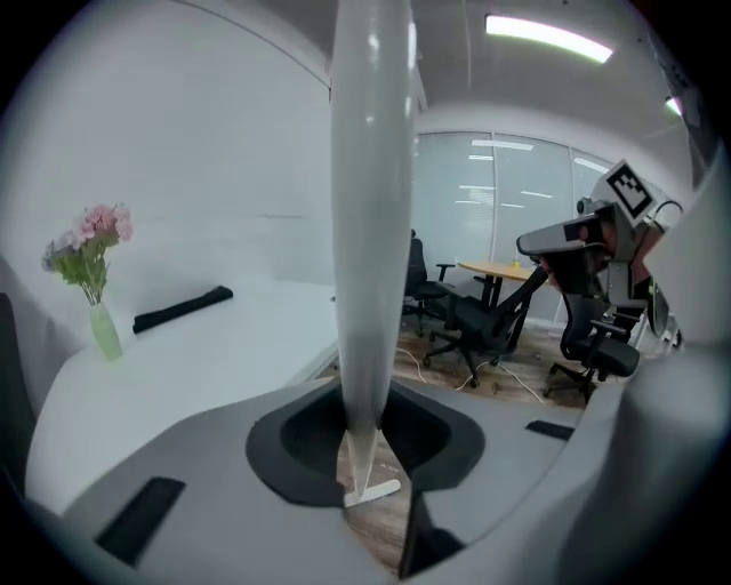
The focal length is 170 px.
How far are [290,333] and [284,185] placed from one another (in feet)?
2.743

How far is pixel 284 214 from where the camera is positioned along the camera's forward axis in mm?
825

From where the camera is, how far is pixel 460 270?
2.021 meters

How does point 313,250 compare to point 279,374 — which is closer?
point 279,374

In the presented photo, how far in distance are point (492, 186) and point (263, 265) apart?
2520mm

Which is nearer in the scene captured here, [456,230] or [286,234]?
[286,234]

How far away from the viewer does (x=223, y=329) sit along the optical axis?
0.340m

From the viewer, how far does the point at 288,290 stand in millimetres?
622

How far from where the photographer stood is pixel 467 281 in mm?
2019

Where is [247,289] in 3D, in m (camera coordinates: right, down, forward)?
(-0.479, -0.019, 0.636)

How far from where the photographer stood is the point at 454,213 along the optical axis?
6.294ft

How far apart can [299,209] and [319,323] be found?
82.0 centimetres

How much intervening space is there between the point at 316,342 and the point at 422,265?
2040 millimetres

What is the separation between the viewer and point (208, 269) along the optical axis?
0.531m

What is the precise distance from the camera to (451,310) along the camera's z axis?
1.069 meters

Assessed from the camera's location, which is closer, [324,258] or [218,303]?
[218,303]

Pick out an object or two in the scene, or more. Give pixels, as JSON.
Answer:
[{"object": "small white bar", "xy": [374, 493]}]

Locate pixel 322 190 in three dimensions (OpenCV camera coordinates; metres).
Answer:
(-0.273, -0.705, 1.047)
